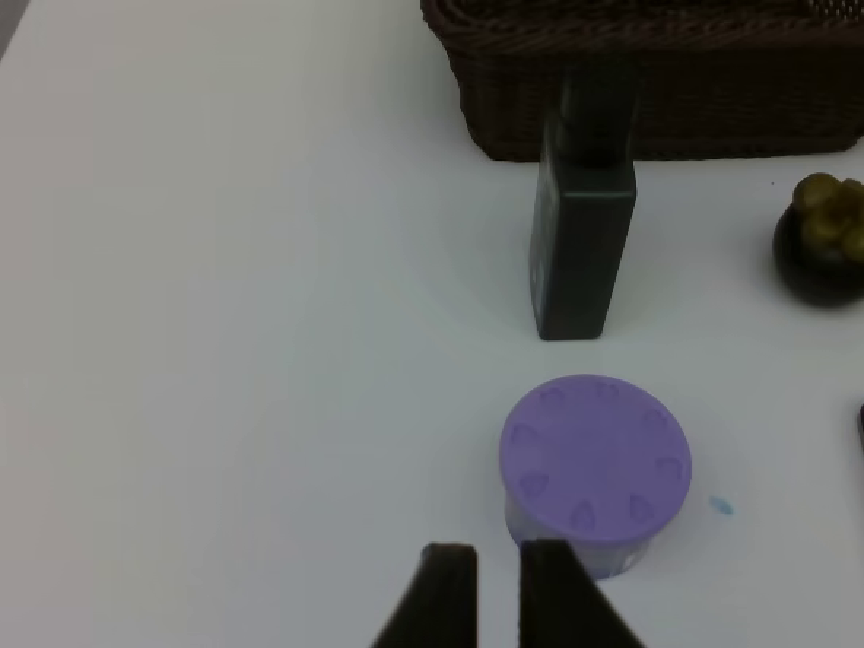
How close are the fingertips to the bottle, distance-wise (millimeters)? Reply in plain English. Approximately 266 mm.
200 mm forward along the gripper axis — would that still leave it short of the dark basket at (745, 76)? yes
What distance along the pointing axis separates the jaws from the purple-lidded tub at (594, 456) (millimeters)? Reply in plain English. That'd be 205 mm.
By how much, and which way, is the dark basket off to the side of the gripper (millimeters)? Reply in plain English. 139 mm right to line up with the dark basket.
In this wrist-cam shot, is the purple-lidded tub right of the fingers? yes
